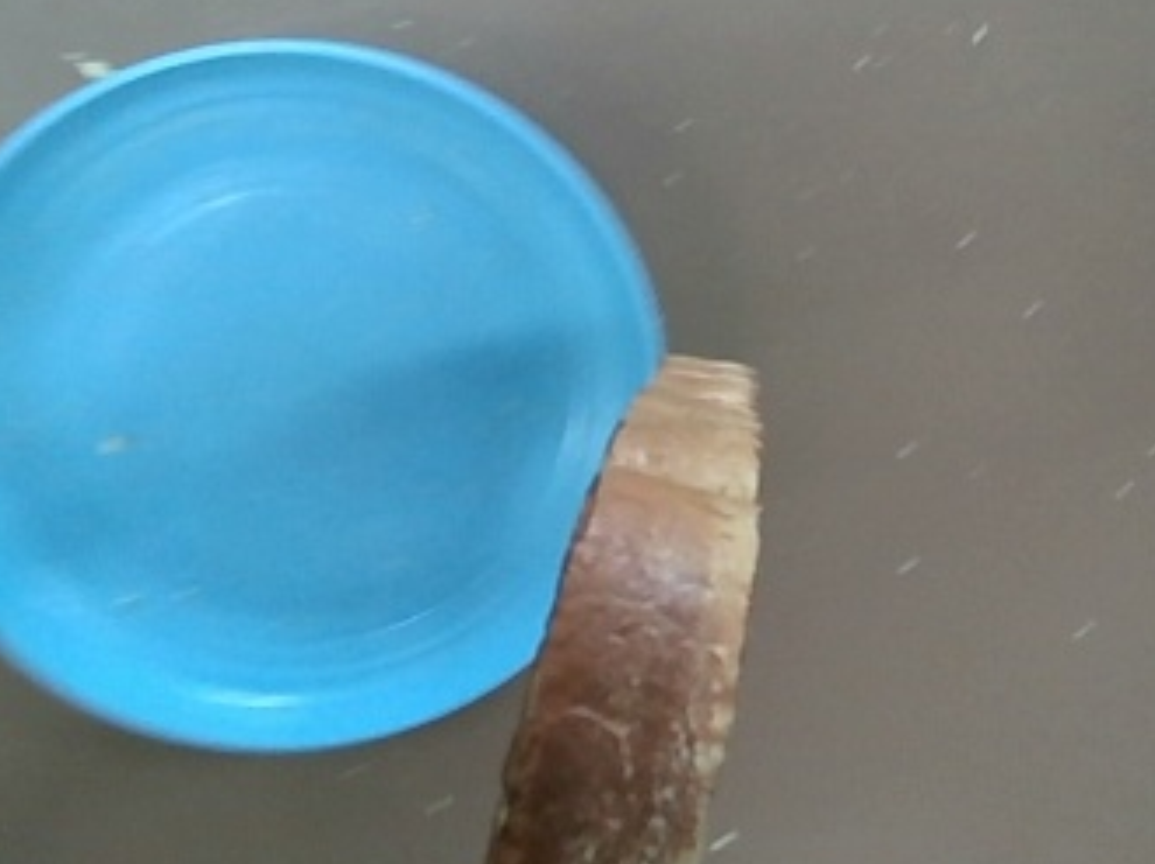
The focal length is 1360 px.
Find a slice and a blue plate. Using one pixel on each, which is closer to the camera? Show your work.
Slice: at (635, 687), depth ~ 11.6 cm
Blue plate: at (267, 355), depth ~ 37.4 cm
Depths: 11.6 < 37.4
Answer: slice
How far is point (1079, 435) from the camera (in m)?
0.466
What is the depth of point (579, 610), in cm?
12.0
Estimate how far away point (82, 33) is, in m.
0.348
